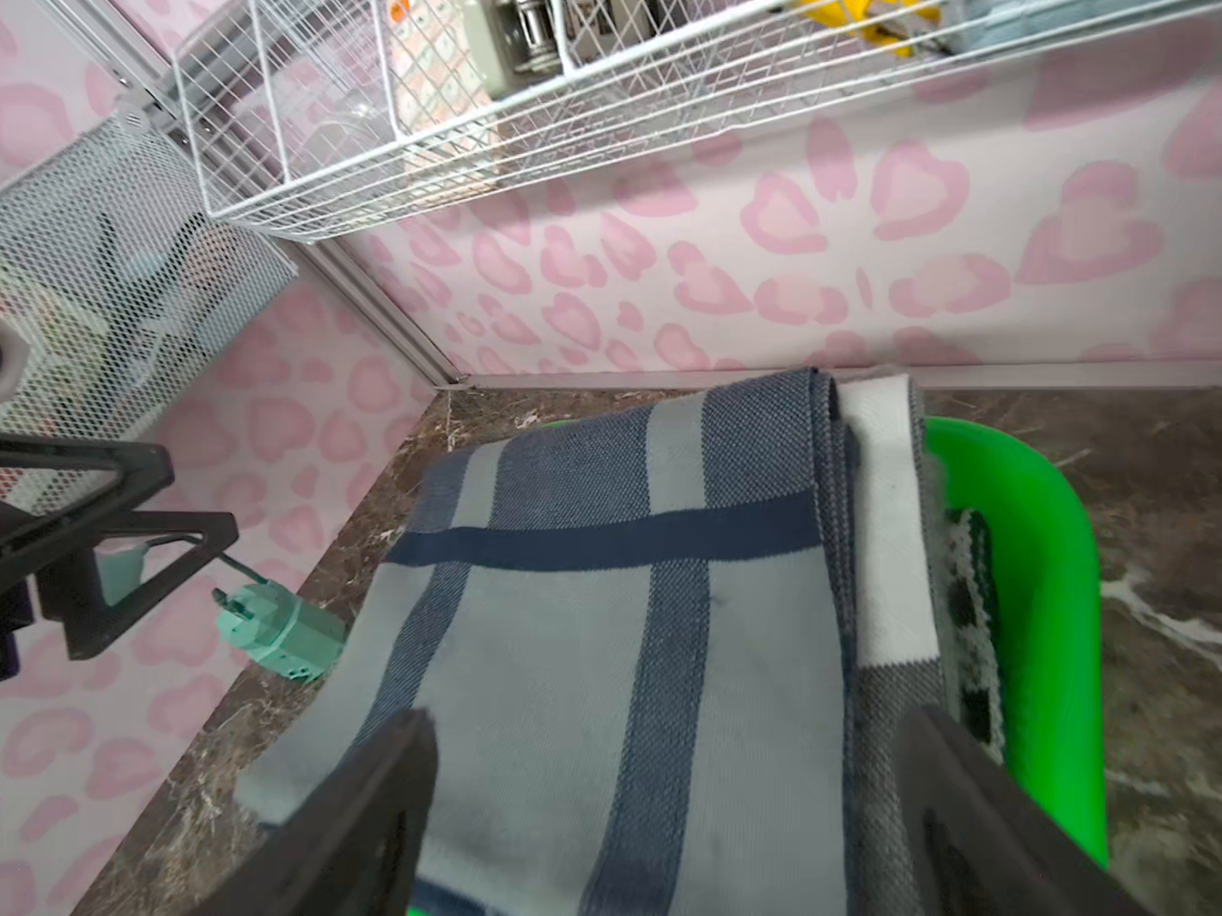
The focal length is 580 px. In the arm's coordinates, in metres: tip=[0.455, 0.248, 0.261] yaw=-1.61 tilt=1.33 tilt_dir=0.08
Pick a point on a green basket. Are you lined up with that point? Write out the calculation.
Green basket: pixel (1003, 482)
Going straight down, the gripper lands at: (866, 912)
Error right in the picture ≈ 0.094 m
Error up in the picture ≈ 0.136 m
Picture right, in the arm's axes = (cos(yaw), sin(yaw)) = (cos(-1.61), sin(-1.61)) = (-0.039, -0.999)
Picture up, in the arm's axes = (-sin(yaw), cos(yaw)) = (0.999, -0.039)
Move = error right × picture right + error up × picture up = 0.094 × (-0.039, -0.999) + 0.136 × (0.999, -0.039) = (0.132, -0.099) m
Goal = tip + move = (0.455, 0.248) + (0.132, -0.099) = (0.587, 0.149) m
Length of the move = √(0.132² + (-0.099)²) = 0.165 m
Lined up (within 0.02 m)? 0.165 ≥ 0.02, so no
